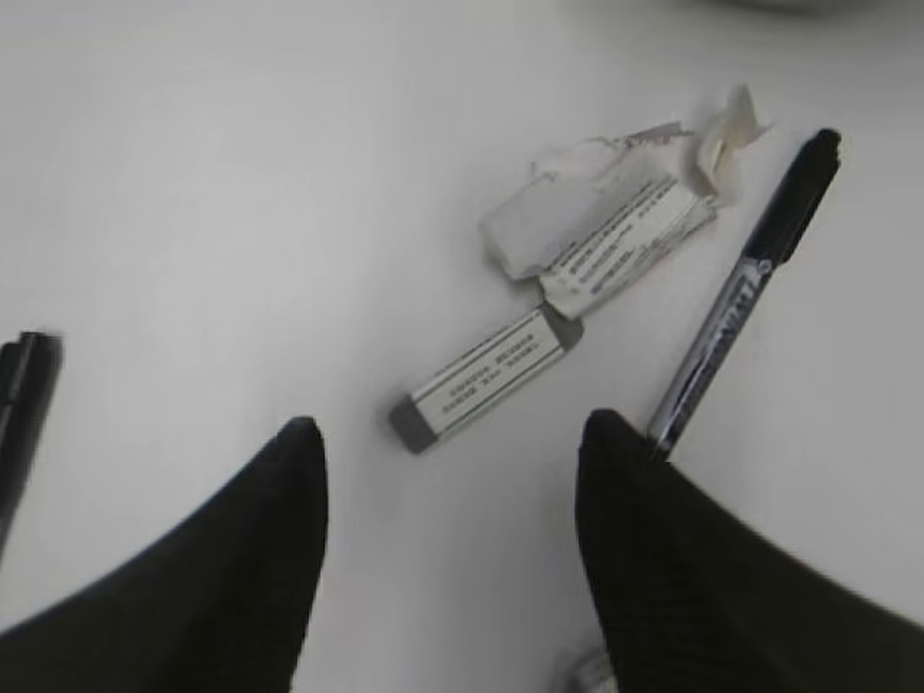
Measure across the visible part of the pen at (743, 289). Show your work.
Physical size ≈ 1.1 cm
Endpoints: (726, 280), (759, 298)
Size in the image = sqrt((759 - 726)^2 + (298 - 280)^2) = 38 px
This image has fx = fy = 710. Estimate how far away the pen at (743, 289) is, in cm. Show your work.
Depth = focal length * physical size / size in the image = 710 * 1.1 / 38 = 20.6 cm
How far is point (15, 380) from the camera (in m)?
0.18
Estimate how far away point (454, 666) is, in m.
0.21
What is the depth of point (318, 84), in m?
0.20
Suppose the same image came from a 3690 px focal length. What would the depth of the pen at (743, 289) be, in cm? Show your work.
Depth = focal length * physical size / size in the image = 3690 * 1.1 / 38 = 106.8 cm
